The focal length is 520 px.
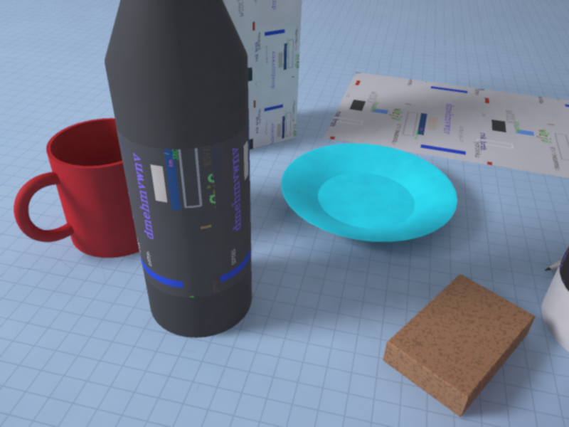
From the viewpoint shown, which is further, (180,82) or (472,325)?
(472,325)

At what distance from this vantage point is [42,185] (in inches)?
15.08

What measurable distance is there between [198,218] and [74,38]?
679mm

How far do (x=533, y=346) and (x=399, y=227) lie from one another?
142 millimetres

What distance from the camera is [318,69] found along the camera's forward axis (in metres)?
0.766

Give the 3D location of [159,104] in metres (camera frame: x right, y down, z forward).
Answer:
(-0.062, -0.054, 0.258)

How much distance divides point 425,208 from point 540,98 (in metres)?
0.346

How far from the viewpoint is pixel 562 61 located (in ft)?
2.682

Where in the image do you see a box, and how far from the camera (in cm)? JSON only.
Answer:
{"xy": [458, 342], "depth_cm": 34.0}

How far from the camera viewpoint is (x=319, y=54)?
81.6 centimetres

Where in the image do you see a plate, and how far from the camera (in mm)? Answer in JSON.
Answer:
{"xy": [368, 192], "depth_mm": 505}

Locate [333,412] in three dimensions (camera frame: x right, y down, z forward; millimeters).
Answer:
(30, 122, 320)

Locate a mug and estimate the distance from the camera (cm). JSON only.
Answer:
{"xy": [85, 191], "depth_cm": 38.7}

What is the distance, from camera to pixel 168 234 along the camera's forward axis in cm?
30.9

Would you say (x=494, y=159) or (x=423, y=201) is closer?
(x=423, y=201)

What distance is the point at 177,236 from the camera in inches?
12.16

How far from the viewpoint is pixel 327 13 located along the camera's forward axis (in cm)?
99.1

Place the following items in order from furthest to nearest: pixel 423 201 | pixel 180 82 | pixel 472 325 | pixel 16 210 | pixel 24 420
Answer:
pixel 423 201 → pixel 16 210 → pixel 472 325 → pixel 24 420 → pixel 180 82

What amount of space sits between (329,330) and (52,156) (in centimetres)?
24.0

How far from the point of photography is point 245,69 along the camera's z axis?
27.9 centimetres
